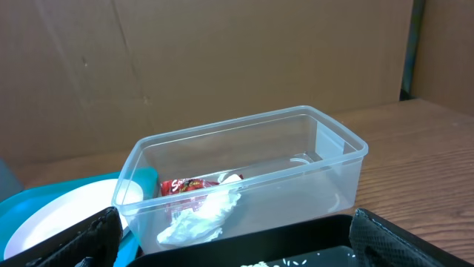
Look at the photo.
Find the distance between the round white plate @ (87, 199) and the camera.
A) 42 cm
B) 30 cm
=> A)
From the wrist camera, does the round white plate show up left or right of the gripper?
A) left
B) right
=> A)
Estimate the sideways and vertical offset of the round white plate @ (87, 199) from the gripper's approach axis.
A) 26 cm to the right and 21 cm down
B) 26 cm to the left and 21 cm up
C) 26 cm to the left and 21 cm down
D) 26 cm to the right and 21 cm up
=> C)
